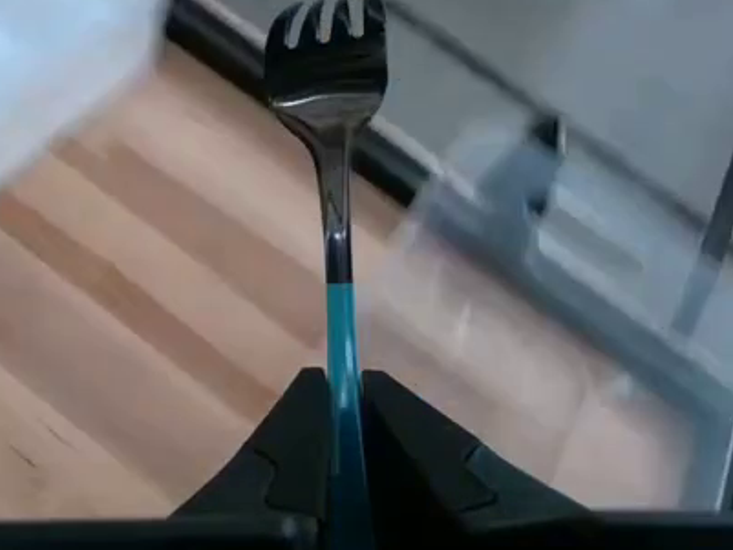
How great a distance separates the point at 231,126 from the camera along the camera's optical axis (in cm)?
30.9

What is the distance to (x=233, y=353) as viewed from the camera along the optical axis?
0.837 feet

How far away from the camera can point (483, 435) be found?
0.28 meters

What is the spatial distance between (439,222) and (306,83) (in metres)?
0.23

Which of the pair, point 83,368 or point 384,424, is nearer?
point 384,424

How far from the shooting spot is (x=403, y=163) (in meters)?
0.32

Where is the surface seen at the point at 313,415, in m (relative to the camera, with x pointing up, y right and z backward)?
(-0.020, -0.008, -0.082)

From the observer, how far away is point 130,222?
26.5 centimetres

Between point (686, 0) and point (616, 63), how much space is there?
0.60 metres

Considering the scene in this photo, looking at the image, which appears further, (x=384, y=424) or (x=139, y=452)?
(x=139, y=452)

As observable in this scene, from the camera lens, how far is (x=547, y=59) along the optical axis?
1.95m

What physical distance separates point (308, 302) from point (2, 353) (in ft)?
0.43

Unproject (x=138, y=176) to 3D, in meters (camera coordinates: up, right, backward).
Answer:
(0.048, -0.110, -0.277)

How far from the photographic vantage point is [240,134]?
1.014ft

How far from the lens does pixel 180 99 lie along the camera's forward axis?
30.5cm

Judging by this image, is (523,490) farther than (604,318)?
No

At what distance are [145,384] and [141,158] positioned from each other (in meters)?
0.11

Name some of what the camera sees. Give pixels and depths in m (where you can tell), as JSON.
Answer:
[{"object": "clear bin", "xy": [594, 327]}, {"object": "teal-handled fork", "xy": [331, 163], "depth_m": 0.099}]
